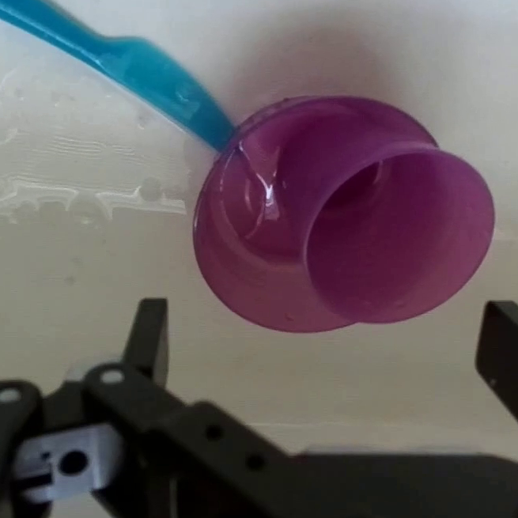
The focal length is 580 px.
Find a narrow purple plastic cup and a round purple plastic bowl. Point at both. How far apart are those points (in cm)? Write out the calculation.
Narrow purple plastic cup: at (397, 232), depth: about 28.8 cm
Round purple plastic bowl: at (247, 248), depth: about 31.5 cm
Difference across the image: about 7.3 cm
Depth difference = 31.5 - 28.8 = 2.7 cm
Total distance = sqrt(difference across the image^2 + depth difference^2) = sqrt(7.3^2 + 2.7^2) = 7.8 cm
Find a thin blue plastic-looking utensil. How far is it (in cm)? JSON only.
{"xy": [129, 63], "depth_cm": 26.6}
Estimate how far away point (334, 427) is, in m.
0.396
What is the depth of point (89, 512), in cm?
41.5
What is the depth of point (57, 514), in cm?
41.5
